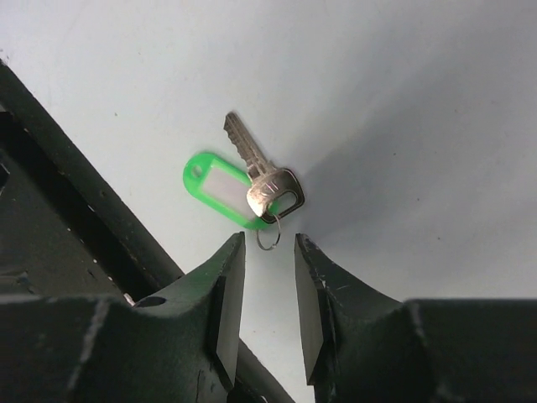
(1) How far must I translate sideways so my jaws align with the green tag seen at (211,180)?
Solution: Left by 0.028 meters.
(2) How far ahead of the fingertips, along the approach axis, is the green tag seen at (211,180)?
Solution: 0.028 meters.
